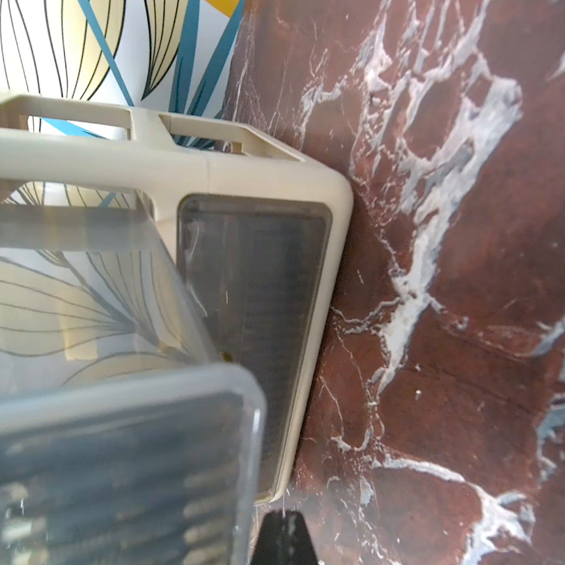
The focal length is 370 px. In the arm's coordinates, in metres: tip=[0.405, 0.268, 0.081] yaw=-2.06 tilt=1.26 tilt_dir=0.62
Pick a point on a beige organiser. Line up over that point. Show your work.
Beige organiser: at (250, 208)
Where the gripper would land: (479, 489)
Error right in the picture ≈ -0.061 m
Error up in the picture ≈ 0.091 m
Picture right, in the arm's axes = (cos(yaw), sin(yaw)) = (cos(-2.06), sin(-2.06)) = (-0.470, -0.883)
Picture up, in the arm's axes = (-sin(yaw), cos(yaw)) = (0.883, -0.470)
Move = error right · picture right + error up · picture up = -0.061 · (-0.470, -0.883) + 0.091 · (0.883, -0.470) = (0.109, 0.011) m
Goal = tip + move = (0.405, 0.268) + (0.109, 0.011) = (0.514, 0.279) m
Length of the move = √(0.109² + 0.011²) = 0.110 m
Lined up already (within 0.02 m)? 0.110 ≥ 0.02, so no
